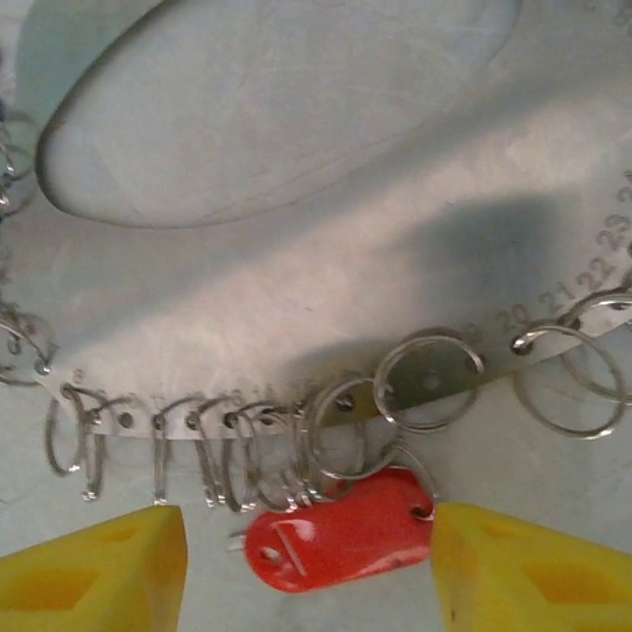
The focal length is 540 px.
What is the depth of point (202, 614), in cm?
14.2
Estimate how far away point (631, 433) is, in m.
0.105
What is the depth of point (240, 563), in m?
0.136
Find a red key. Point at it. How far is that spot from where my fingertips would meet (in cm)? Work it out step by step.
Where the fingertips would meet: at (306, 531), depth ~ 9.3 cm
Red key: at (346, 533), depth ~ 12.1 cm
Ahead = object depth - fingertip depth = 12.1 - 9.3 = 2.8 cm
Right of the fingertips ~ 0.9 cm
Down from the fingertips ~ 1.1 cm
Distance = sqrt(ahead**2 + right**2 + down**2) = sqrt(2.8**2 + 0.9**2 + 1.1**2) = 3.1 cm
